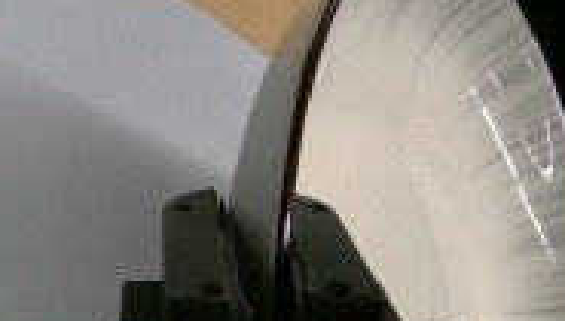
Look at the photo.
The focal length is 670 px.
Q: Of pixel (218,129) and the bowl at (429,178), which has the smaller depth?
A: bowl at (429,178)
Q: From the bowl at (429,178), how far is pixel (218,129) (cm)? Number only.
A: 7.7
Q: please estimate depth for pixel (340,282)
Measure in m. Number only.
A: 0.083
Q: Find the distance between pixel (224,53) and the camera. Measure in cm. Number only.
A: 25.6
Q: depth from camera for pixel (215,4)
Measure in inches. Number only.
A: 12.1
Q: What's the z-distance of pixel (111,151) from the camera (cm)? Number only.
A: 19.1
